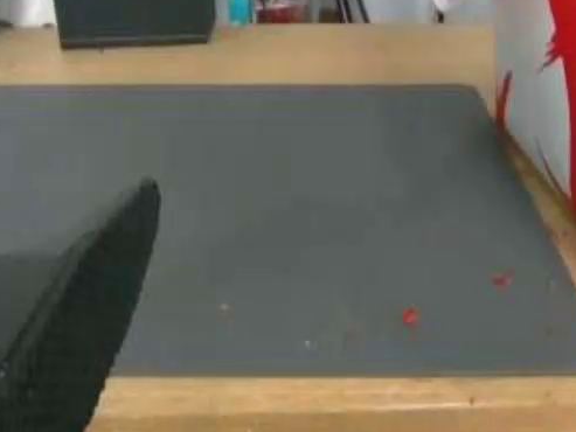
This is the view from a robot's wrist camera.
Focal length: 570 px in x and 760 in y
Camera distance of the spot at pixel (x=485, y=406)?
I'd say 26.9 centimetres.
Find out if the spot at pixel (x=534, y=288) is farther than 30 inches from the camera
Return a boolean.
False
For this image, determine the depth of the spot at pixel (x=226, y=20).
The camera is 122.9 centimetres from the spot at pixel (x=226, y=20).
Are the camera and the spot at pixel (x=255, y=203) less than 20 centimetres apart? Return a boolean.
False
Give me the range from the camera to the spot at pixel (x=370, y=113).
It's roughly 58.7 centimetres from the lens.
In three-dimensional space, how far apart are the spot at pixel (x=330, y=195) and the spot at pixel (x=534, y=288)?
Approximately 16.7 centimetres.
